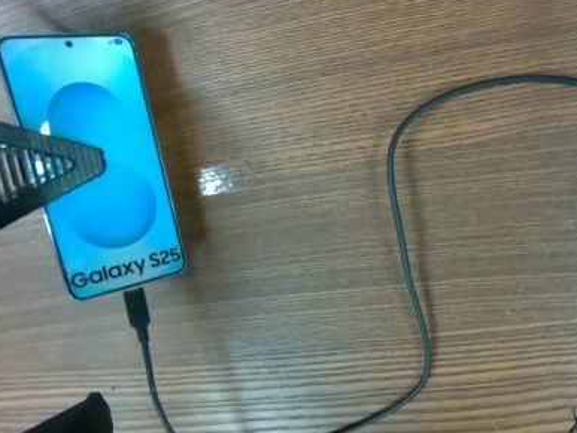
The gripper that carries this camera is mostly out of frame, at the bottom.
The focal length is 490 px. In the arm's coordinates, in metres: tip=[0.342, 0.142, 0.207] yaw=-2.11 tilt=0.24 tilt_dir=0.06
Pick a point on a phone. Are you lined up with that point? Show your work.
Phone: at (72, 72)
Going straight down, the gripper lands at: (393, 225)
Gap right in the picture: about -0.176 m
Gap up in the picture: about 0.088 m
Picture right, in the arm's axes = (cos(yaw), sin(yaw)) = (cos(-2.11), sin(-2.11)) = (-0.513, -0.858)
Picture up, in the arm's axes = (-sin(yaw), cos(yaw)) = (0.858, -0.513)
Move = gap right * picture right + gap up * picture up = -0.176 * (-0.513, -0.858) + 0.088 * (0.858, -0.513) = (0.166, 0.106) m
New position = tip + move = (0.342, 0.142) + (0.166, 0.106) = (0.508, 0.248) m
Distance to move = sqrt(0.166^2 + 0.106^2) = 0.197 m
Lined up (within 0.02 m)? 0.197 >= 0.02, so no
